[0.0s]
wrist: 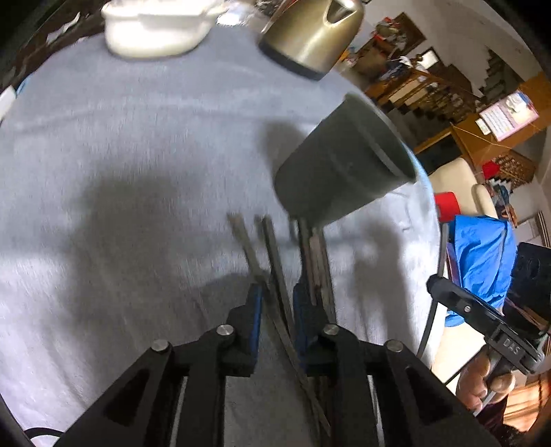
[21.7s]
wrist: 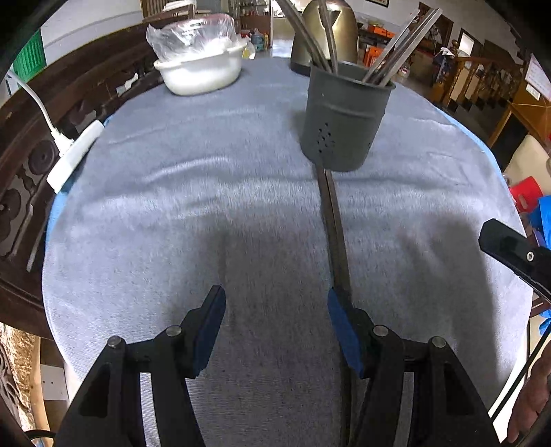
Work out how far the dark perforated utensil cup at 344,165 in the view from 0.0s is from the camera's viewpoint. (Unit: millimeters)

119

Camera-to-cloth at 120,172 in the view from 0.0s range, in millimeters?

120

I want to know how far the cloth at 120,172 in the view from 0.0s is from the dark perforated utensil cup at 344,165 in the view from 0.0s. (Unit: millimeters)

155

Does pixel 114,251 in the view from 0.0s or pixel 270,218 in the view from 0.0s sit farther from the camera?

pixel 270,218 in the view from 0.0s

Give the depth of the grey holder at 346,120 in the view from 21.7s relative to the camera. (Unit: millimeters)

156

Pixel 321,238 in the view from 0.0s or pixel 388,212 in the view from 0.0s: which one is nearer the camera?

pixel 321,238 in the view from 0.0s

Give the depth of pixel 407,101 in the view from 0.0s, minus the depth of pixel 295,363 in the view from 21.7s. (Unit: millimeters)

2101

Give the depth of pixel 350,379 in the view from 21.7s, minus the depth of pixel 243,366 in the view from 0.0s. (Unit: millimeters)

49

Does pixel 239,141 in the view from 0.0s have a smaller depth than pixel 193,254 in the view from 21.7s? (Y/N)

N

